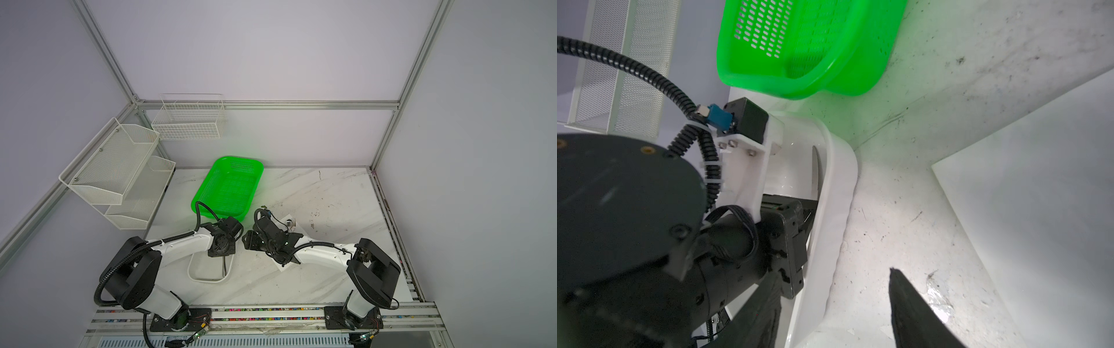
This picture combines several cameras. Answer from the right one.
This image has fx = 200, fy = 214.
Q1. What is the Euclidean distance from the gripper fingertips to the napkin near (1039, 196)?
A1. Roughly 14.7 centimeters.

